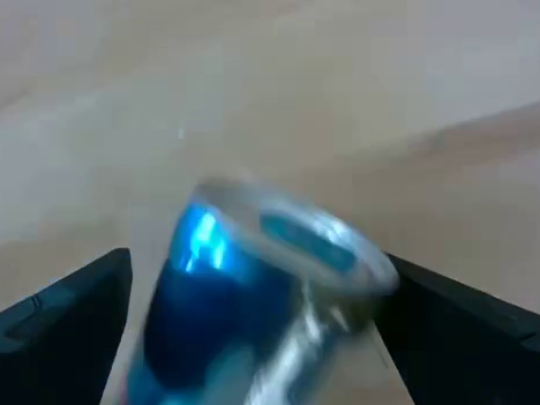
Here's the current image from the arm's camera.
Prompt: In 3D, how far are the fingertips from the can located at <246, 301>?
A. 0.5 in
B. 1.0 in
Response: B.

